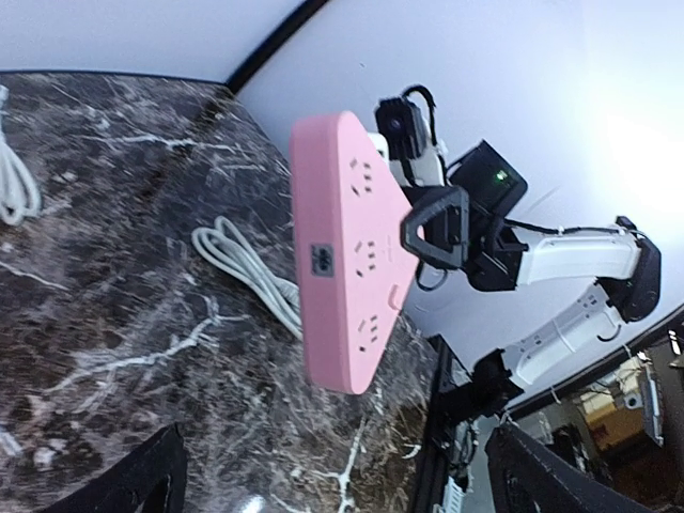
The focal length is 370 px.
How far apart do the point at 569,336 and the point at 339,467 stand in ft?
1.195

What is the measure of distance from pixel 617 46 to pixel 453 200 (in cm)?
62.7

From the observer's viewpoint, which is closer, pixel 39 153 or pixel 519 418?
pixel 39 153

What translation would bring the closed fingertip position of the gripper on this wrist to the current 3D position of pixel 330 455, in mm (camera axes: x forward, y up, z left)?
(260, -157, 5)

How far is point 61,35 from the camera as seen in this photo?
12.38 inches

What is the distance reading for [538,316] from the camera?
2.310 ft

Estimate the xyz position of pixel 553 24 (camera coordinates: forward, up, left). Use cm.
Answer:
(51.5, 44.8, -42.3)

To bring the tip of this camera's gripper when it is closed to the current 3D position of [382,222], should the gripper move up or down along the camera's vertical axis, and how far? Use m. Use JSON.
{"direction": "up", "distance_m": 0.074}

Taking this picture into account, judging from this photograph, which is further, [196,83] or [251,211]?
[196,83]

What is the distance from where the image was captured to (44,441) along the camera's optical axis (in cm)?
16.5

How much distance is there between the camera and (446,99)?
0.638 meters

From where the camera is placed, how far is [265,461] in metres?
0.293

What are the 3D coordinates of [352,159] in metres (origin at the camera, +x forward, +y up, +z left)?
(0.176, 0.048, -0.010)

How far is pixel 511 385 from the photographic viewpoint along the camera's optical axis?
0.495 metres

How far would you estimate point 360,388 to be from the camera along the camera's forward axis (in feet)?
0.635

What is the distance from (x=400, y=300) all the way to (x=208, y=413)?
189 millimetres

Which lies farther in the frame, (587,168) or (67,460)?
(587,168)

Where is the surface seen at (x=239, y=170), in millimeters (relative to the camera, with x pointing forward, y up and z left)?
(542, 135, 143)

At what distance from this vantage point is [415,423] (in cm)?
50.9

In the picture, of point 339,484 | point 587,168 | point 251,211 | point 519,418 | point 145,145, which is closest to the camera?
point 339,484

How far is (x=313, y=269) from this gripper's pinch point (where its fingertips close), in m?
0.102

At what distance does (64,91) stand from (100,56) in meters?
0.118

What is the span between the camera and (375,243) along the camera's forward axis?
0.200 meters

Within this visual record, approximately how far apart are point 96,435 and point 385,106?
1.094 feet

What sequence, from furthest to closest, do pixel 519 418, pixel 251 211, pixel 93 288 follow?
pixel 519 418, pixel 251 211, pixel 93 288

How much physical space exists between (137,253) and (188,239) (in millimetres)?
73

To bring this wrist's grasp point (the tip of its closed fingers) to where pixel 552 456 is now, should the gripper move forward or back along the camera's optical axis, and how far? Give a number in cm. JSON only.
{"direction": "back", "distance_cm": 2.5}
